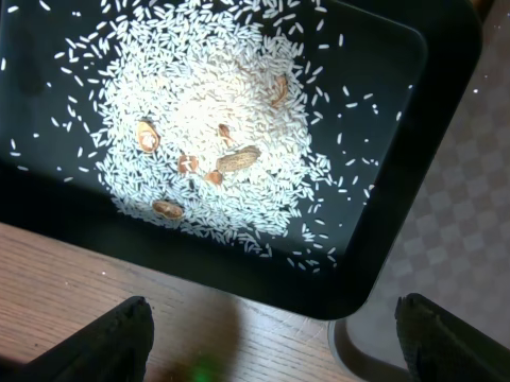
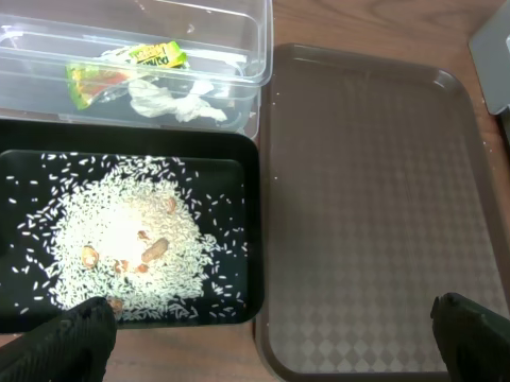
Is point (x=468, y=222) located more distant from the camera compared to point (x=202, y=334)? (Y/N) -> Y.
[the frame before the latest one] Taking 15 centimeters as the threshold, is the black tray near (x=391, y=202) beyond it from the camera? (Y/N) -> Y.
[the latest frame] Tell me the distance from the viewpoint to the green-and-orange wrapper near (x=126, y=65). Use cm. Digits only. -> 30.8
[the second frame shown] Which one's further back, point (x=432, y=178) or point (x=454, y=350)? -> point (x=432, y=178)
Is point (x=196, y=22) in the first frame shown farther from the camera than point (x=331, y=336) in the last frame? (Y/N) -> N.
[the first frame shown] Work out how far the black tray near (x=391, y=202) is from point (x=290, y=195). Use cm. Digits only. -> 6.3
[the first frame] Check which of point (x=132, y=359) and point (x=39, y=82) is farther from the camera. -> point (x=39, y=82)
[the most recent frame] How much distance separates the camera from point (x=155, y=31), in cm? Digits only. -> 42.3
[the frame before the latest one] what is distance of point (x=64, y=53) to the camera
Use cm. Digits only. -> 21.3
